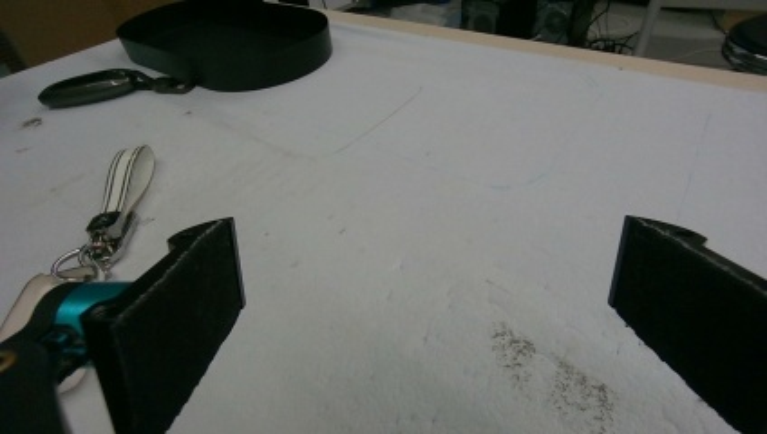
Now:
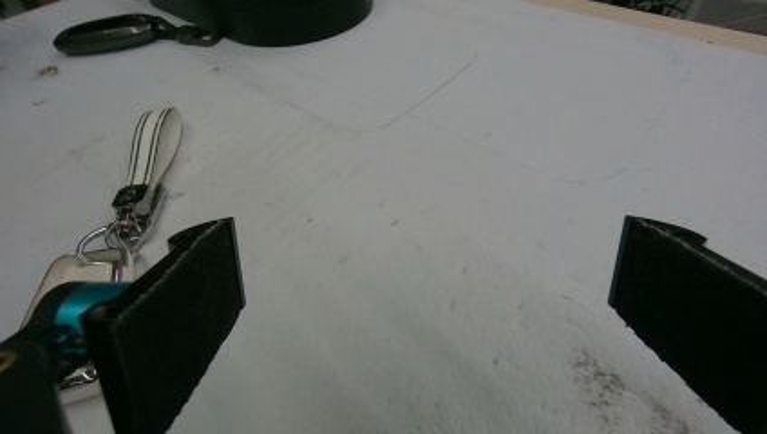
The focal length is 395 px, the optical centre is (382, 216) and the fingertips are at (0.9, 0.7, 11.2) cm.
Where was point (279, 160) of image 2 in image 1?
[242, 185]
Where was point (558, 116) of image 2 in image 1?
[489, 135]
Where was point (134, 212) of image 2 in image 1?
[106, 235]
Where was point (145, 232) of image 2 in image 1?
[116, 252]
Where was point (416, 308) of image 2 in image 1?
[358, 300]
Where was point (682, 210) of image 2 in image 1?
[593, 205]
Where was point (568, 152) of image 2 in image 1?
[497, 164]
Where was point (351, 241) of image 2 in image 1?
[303, 249]
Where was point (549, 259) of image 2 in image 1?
[475, 252]
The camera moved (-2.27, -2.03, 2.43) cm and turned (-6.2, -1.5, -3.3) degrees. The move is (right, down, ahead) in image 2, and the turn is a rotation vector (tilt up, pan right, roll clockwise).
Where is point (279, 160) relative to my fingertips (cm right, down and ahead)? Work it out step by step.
In image 1: (242, 185)
Lens distortion: small
Corrected for the turn = (242, 185) rotated by (6.2, 1.5, 3.3) degrees = (255, 134)
Disparity in y = 134 − 160 = -26 px
Pixels from centre = 134 − 216 = -82 px
Depth = (focal length × move down − pixels from centre × move ahead) ÷ disparity = (395 × (-2.03) − (-82) × 2.43) ÷ (-26) = (-801.85 − (-199.26)) ÷ (-26) = -602.59 ÷ (-26) = 23.2 cm
Right of the camera = (x − centre x) × depth ÷ focal length = (279 − 382) × 23.2 ÷ 395 = -6.0 cm
Down from the camera = (y − centre y) × depth ÷ focal length = (160 − 216) × 23.2 ÷ 395 = -3.3 cm
From the fingertips = (right, down, depth) − fingertips = (-6.0, -3.3, 23.2) − (0.9, 0.7, 11.2) = (-6.9, -4.0, 12.0) cm
Is that point where the fingertips would close? no
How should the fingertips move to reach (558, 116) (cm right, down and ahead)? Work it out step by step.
In image 1: (489, 135)
Lens distortion: small
Corrected for the turn = (489, 135) rotated by (6.2, 1.5, 3.3) degrees = (509, 95)
Disparity in x = 509 − 558 = -49 px
Pixels from centre = 509 − 382 = 127 px
Depth = (focal length × move right − pixels from centre × move ahead) ÷ disparity = (395 × (-2.27) − 127 × 2.43) ÷ (-49) = (-896.65 − 308.61) ÷ (-49) = -1205.26 ÷ (-49) = 24.6 cm
Right of the camera = (x − centre x) × depth ÷ focal length = (558 − 382) × 24.6 ÷ 395 = 11.0 cm
Down from the camera = (y − centre y) × depth ÷ focal length = (116 − 216) × 24.6 ÷ 395 = -6.2 cm
From the fingertips = (right, down, depth) − fingertips = (11.0, -6.2, 24.6) − (0.9, 0.7, 11.2) = (10.1, -6.9, 13.4) cm
Is that point where the fingertips would close? no
